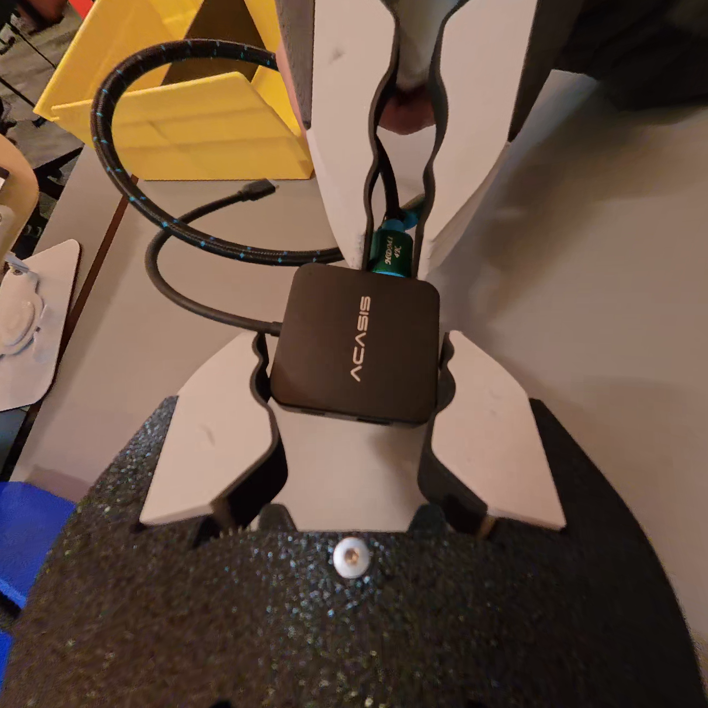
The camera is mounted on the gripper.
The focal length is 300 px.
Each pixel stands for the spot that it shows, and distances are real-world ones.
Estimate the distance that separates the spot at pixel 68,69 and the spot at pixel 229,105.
approx. 254mm
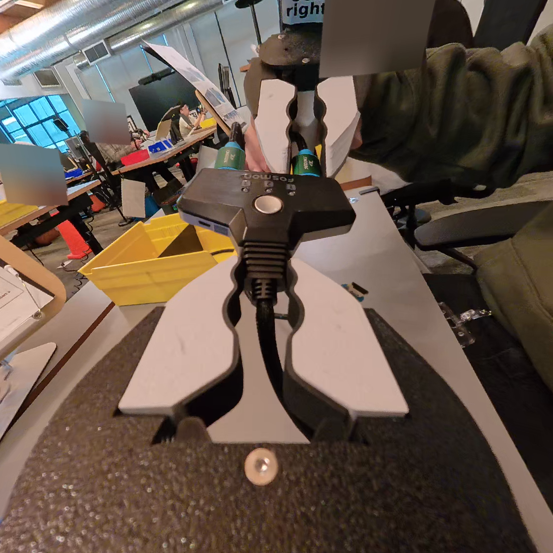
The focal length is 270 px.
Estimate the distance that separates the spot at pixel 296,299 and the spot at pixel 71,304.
approx. 719mm
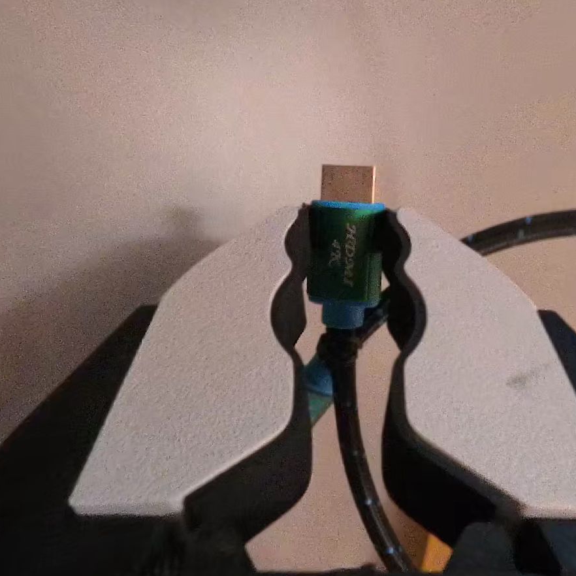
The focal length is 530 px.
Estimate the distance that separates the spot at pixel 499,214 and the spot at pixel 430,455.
approx. 211mm
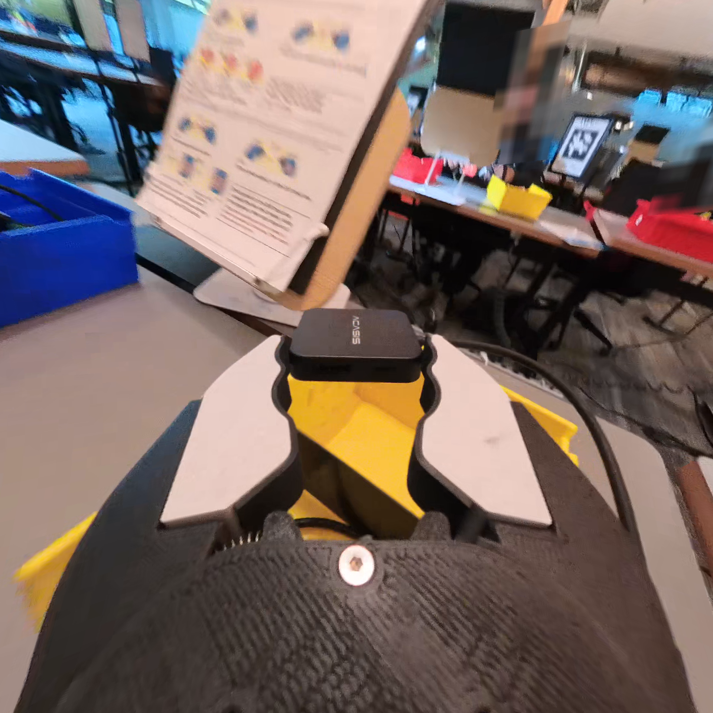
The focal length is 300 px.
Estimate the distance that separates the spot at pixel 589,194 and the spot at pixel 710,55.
approx. 4639mm
